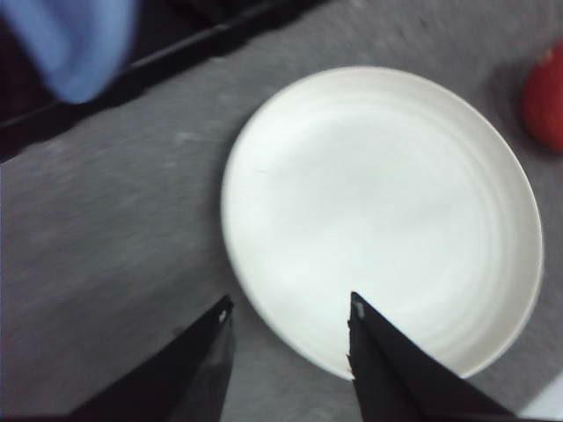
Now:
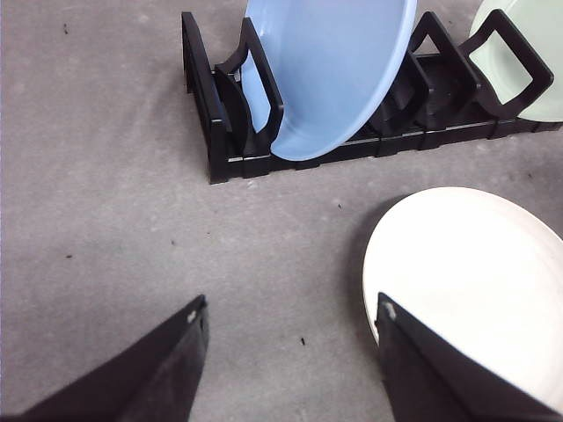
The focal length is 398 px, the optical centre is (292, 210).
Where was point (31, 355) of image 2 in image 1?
out of view
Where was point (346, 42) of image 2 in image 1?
out of view
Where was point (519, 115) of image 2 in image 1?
out of view
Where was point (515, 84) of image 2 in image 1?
out of view
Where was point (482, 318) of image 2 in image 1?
[387, 230]
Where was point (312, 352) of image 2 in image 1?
hidden
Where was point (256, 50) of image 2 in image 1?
out of view
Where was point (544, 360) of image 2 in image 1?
[464, 257]
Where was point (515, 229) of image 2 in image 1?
[412, 105]
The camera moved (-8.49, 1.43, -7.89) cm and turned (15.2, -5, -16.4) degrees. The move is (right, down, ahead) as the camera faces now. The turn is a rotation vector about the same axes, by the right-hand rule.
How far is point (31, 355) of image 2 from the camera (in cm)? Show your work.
In image 1: out of view, so can't triangulate
Estimated depth ≈ 25.9 cm
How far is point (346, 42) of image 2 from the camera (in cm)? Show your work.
In image 1: out of view, so can't triangulate
Estimated depth ≈ 30.7 cm
